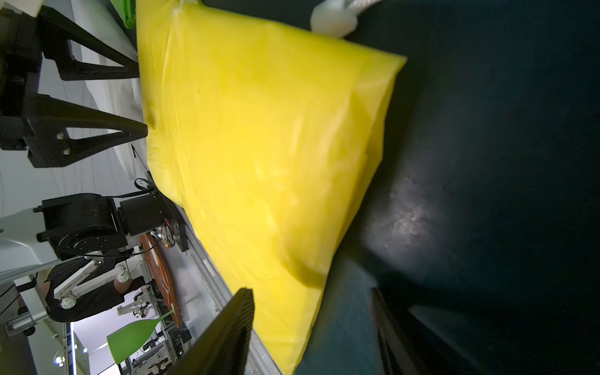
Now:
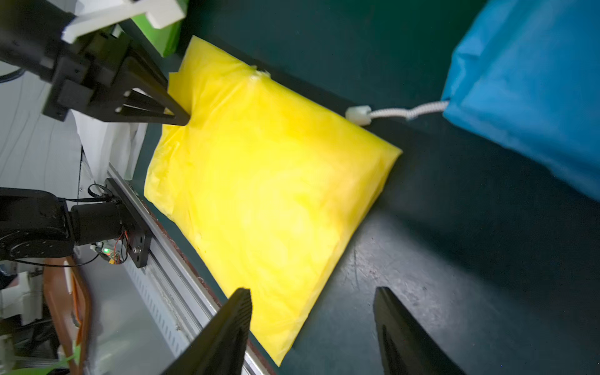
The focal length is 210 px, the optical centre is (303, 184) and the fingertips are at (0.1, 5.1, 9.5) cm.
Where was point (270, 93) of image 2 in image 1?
[193, 28]
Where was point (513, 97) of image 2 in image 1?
out of view
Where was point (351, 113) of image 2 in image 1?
[318, 16]
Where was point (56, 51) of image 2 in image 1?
out of view
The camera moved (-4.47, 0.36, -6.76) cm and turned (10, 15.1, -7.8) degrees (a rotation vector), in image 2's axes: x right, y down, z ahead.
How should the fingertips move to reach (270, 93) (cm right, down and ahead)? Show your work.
Match in image 1: (193, 28)
Lens distortion: small
With the camera's turn undone = (193, 28) rotated by (-10, -15.1, 7.8) degrees = (153, 41)
Shift in x = 153 - 270 = -117 px
Pixels from centre = 153 - 303 = -150 px
Depth = (focal length * move right - pixels from centre * move ahead) / shift = (210 * (-4.47) - (-150) * (-6.76)) / (-117) = (-938.7 - 1014) / (-117) = -1952.7 / (-117) = 16.7 cm
Right of the camera ≈ -2.6 cm
Down from the camera ≈ -6.7 cm
Offset = (right, down, depth) - fingertips = (-2.6, -6.7, 16.7) - (0.1, 5.1, 9.5) = (-2.7, -11.8, 7.2) cm
Between the fingers? no
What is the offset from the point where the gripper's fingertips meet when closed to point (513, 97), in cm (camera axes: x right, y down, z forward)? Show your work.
Match in image 1: out of view, so can't triangulate
Depth by eye ≈ 9.8 cm
Right of the camera ≈ 9.8 cm
Down from the camera ≈ -3.8 cm
Offset = (right, down, depth) - fingertips = (9.8, -3.8, 9.8) - (0.1, 5.1, 9.5) = (9.7, -8.9, 0.3) cm
Between the fingers? no
